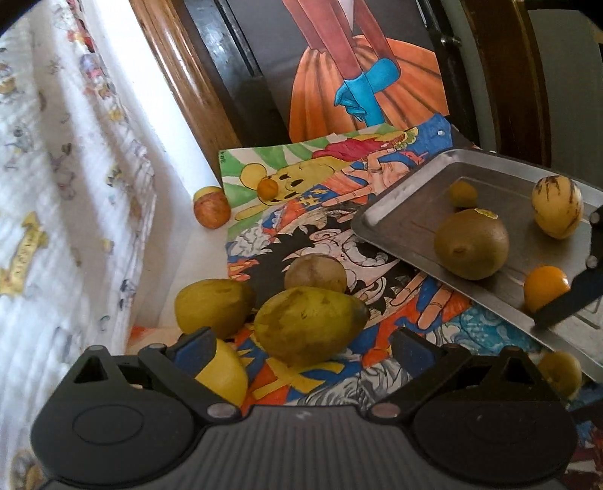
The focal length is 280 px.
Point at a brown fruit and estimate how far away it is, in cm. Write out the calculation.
Pixel: (316, 273)
Edge pixels: (287, 270), (346, 274)
Span in pixels = sqrt((346 - 287)^2 + (274 - 270)^2) = 59 px
True span ≈ 4.6 cm
Depth = focal length * true span / span in pixels = 280 * 4.6 / 59 = 21.8 cm
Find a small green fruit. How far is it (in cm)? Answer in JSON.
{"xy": [464, 194], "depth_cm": 23.7}
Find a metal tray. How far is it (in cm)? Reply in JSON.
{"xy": [392, 219], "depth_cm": 28.3}
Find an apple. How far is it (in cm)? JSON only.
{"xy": [212, 207], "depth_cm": 43.4}
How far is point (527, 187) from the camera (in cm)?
22.3
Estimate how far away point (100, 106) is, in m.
0.252
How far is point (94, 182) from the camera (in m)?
0.231
